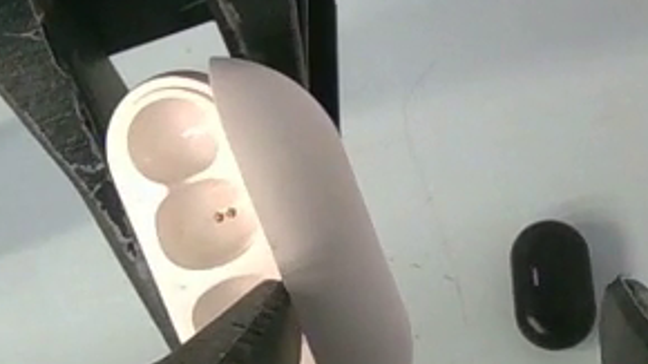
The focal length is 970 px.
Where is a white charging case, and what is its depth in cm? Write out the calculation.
Pixel: (226, 159)
Opposite edges: (163, 303), (368, 219)
Size in pixels = sqrt((368 - 163)^2 + (303 - 219)^2) = 222 px
Actual size: about 3.7 cm
Depth = focal length * actual size / size in pixels = 970 * 3.7 / 222 = 16.2 cm
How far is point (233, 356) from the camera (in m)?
0.11
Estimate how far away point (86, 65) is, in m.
0.17
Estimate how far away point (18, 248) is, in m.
0.56
